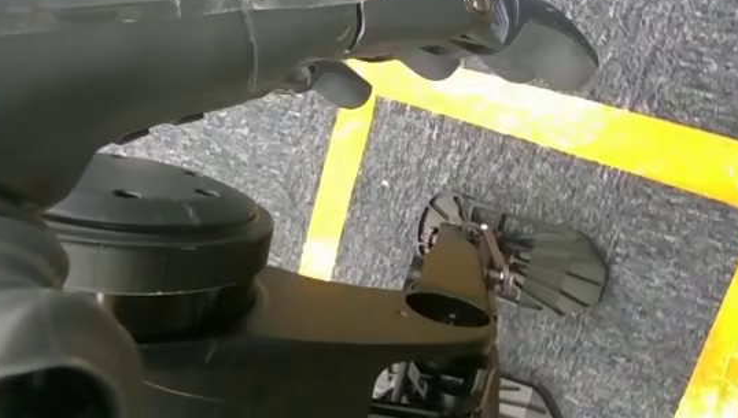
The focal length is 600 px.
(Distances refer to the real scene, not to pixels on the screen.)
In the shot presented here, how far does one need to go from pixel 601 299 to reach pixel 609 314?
15mm

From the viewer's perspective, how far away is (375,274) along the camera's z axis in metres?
0.638

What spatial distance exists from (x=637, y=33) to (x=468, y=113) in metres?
0.166

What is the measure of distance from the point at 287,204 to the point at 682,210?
1.302 feet

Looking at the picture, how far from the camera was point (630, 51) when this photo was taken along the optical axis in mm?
481

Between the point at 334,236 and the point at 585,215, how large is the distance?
26.9 cm

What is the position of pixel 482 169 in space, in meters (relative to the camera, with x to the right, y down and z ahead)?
(0.109, -0.038, 0.563)

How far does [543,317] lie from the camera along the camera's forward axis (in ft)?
1.745

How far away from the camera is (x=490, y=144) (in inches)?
21.96

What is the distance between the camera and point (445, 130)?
0.585 m

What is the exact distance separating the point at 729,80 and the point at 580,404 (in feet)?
0.983

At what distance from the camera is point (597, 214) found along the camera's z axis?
0.498 m

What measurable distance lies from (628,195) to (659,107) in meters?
0.075

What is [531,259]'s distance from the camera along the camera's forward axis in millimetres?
516

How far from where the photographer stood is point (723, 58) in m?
0.437

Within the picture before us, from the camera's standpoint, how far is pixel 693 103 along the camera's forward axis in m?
0.451

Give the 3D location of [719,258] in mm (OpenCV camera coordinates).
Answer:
(277, 38, 440)

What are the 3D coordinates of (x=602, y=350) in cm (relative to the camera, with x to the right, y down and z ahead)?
(20.6, 12.4, 49.8)
